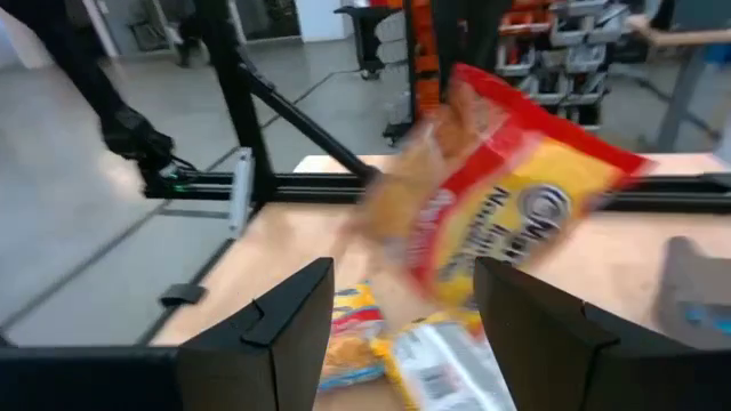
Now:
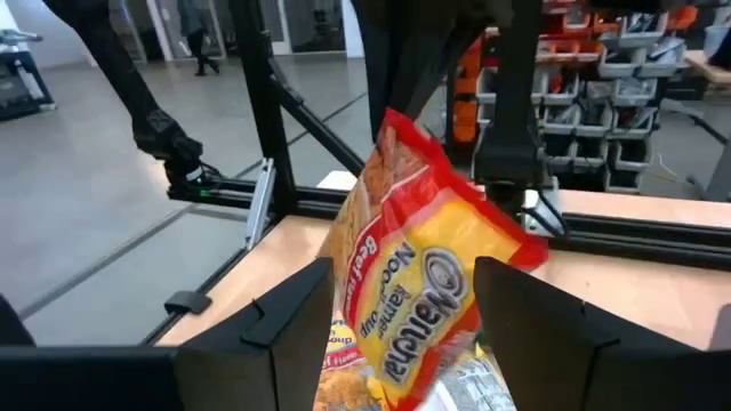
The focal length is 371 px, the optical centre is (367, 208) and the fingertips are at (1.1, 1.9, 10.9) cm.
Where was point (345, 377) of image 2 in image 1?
[349, 341]
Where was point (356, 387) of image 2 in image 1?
[361, 348]
